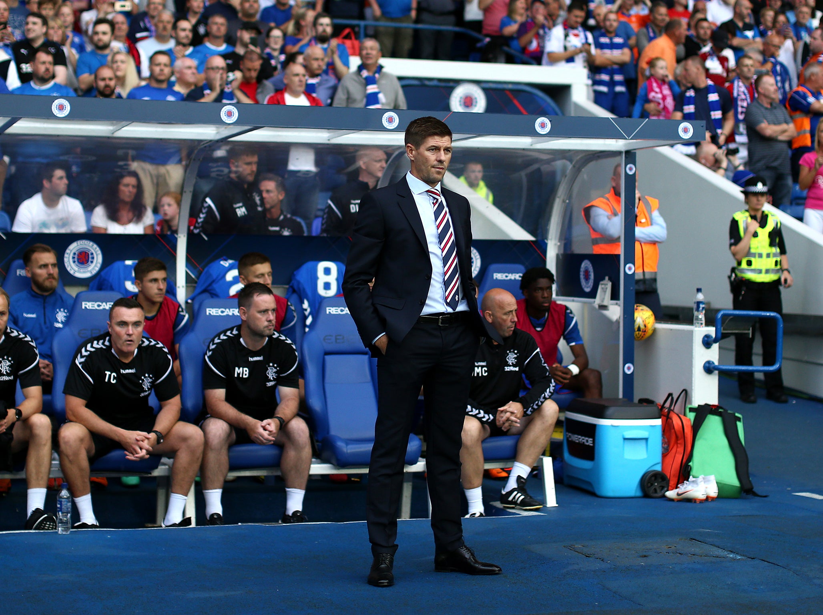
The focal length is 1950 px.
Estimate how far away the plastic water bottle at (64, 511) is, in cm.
1006.2
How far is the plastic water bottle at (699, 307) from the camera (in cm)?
1357.8
